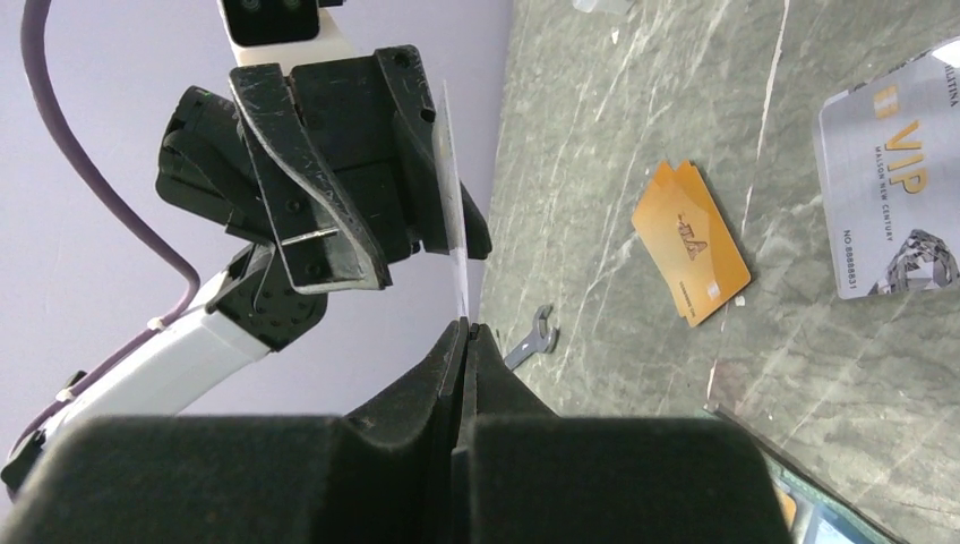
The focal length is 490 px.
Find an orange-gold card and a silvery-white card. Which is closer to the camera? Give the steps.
Orange-gold card: pixel (678, 221), depth ≈ 31.2 cm
Silvery-white card: pixel (888, 124), depth ≈ 19.0 cm
Compare the depths: 19.0 < 31.2
Answer: silvery-white card
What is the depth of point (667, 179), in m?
0.330
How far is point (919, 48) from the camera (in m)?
0.186
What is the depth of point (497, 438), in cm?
3.2
